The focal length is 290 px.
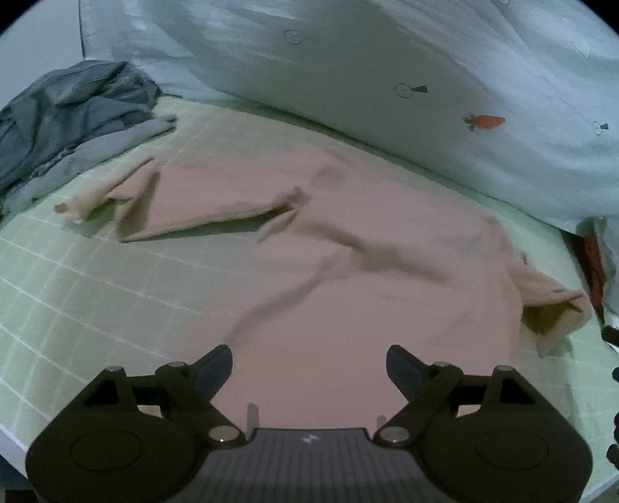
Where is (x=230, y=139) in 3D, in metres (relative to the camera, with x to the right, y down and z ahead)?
(-0.122, -0.218, 0.401)

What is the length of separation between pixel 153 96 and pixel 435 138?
21.21 inches

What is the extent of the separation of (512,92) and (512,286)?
297mm

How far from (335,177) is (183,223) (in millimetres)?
224

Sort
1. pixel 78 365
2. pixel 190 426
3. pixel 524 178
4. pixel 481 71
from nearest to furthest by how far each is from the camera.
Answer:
pixel 190 426, pixel 78 365, pixel 481 71, pixel 524 178

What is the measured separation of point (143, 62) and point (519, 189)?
0.83m

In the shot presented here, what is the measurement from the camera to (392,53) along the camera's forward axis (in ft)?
1.01

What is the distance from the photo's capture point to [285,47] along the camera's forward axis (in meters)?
0.35

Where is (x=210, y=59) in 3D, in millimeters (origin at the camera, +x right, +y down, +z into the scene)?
(-179, -404, 391)

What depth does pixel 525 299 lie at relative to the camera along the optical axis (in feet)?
1.05

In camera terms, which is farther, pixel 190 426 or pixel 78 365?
pixel 78 365

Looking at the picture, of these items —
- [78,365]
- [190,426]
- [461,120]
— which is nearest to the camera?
[190,426]

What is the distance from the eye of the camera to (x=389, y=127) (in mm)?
431

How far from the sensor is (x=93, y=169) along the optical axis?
0.30 meters

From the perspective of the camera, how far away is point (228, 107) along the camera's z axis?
0.48 m

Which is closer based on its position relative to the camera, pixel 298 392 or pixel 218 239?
pixel 298 392

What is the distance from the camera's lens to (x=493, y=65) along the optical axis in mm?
262

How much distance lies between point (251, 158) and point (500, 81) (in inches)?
15.68

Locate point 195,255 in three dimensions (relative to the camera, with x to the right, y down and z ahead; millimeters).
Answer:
(-109, -23, 264)

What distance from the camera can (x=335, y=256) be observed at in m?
0.29

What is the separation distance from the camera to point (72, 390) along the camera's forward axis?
0.16 meters

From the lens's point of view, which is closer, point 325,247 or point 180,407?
point 180,407

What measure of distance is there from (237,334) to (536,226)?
0.69 m
